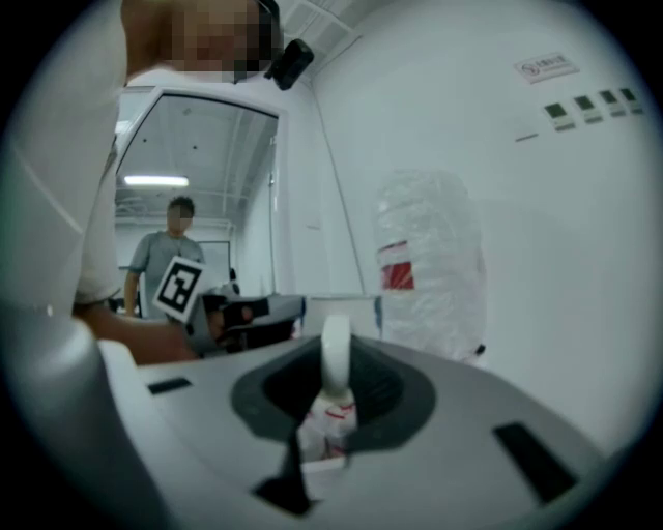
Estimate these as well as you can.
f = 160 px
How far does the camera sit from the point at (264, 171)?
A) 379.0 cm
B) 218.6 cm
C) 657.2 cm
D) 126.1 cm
B) 218.6 cm

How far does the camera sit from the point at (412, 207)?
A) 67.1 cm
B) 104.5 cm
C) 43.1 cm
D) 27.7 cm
D) 27.7 cm

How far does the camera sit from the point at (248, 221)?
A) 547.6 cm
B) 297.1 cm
B) 297.1 cm

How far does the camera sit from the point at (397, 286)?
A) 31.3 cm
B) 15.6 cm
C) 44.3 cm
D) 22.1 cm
A) 31.3 cm

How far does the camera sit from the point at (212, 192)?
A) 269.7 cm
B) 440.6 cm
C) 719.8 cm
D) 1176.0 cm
A) 269.7 cm

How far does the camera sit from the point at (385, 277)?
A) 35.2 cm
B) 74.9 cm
A) 35.2 cm

